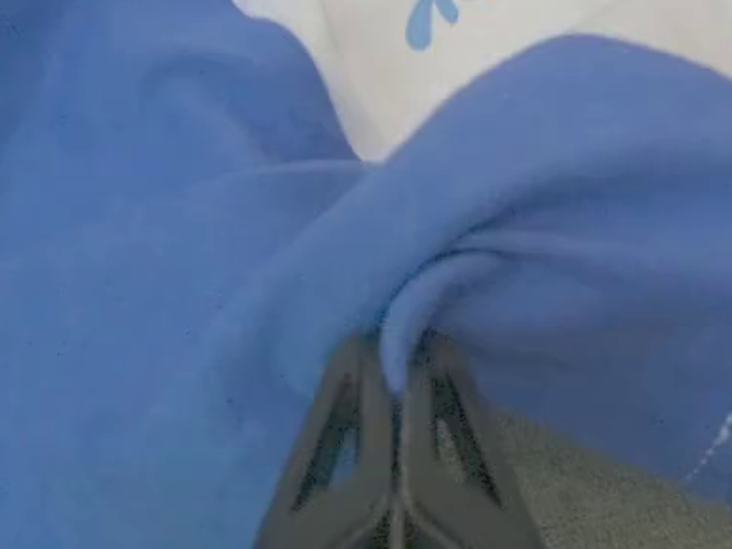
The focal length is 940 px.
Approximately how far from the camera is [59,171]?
0.526 ft

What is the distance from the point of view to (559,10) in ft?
0.554

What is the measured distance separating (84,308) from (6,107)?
4.4 centimetres

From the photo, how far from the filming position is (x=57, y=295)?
14.4 centimetres

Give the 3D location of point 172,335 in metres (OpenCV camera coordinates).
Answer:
(-0.028, 0.009, 0.140)

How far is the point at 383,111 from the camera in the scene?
0.167 meters

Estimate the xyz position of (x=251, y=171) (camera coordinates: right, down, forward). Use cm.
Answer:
(-1.8, -1.6, 14.5)

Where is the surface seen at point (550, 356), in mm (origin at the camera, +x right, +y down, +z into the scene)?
(22, 10, 112)

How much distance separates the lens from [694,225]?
10.9 centimetres

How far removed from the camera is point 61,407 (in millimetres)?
142

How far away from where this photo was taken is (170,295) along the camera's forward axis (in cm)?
14.0

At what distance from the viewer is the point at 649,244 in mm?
107

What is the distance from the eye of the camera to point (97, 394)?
0.141 m
